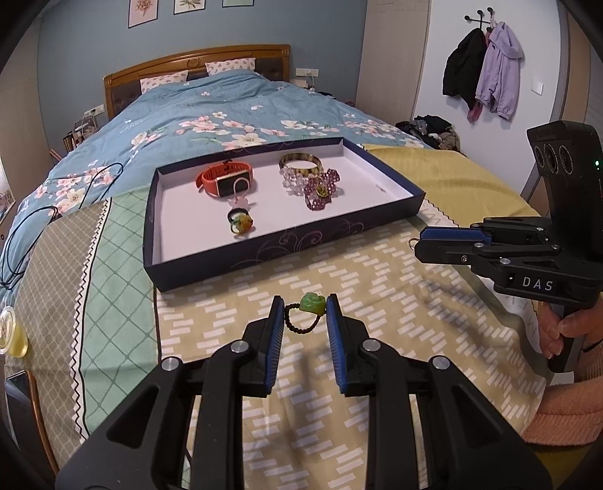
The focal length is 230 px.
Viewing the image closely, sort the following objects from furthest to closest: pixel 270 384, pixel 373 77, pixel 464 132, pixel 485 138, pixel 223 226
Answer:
pixel 373 77
pixel 464 132
pixel 485 138
pixel 223 226
pixel 270 384

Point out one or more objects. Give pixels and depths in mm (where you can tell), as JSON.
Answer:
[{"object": "black cable", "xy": [23, 234]}, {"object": "dark blue tray", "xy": [264, 253], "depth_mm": 189}, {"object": "orange watch", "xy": [225, 180], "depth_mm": 247}, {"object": "gold bangle", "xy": [300, 163]}, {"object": "yellow-stone ring", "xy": [241, 222]}, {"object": "green stone", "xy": [312, 303], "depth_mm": 124}]

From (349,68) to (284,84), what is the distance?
3.388ft

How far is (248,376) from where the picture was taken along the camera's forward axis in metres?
0.068

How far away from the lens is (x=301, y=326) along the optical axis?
0.513 ft

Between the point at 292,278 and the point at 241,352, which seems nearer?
the point at 241,352

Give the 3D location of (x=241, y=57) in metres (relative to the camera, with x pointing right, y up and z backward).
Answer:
(-0.561, 1.670, -1.534)

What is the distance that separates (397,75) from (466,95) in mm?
883

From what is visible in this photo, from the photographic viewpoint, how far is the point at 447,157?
44.8 centimetres

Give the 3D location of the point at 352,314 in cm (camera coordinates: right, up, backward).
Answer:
(3.6, -5.4, -16.5)

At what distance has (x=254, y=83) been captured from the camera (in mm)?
1442

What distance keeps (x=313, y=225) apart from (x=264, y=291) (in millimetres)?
67

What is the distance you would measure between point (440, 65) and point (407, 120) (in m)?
0.648

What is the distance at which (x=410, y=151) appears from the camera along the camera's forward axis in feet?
1.355

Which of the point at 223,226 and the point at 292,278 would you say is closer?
the point at 292,278

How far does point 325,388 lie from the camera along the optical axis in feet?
0.409

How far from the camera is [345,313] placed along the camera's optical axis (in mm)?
166

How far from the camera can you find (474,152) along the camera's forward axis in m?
1.268
